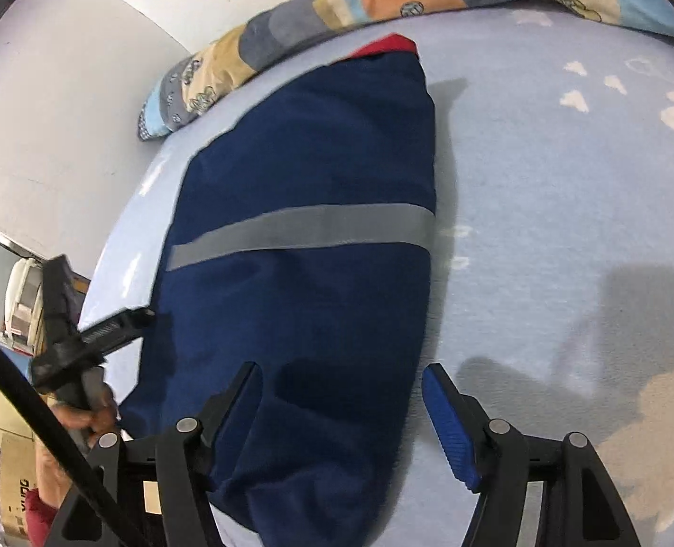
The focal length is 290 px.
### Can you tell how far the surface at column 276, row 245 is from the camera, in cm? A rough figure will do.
roughly 18 centimetres

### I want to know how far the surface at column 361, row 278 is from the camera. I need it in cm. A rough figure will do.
roughly 15 centimetres

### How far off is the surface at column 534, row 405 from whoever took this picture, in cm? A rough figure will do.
roughly 11 centimetres

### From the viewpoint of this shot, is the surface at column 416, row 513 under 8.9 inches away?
yep

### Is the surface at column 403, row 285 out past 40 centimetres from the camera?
nope

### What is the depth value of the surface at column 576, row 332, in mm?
roughly 107 millimetres

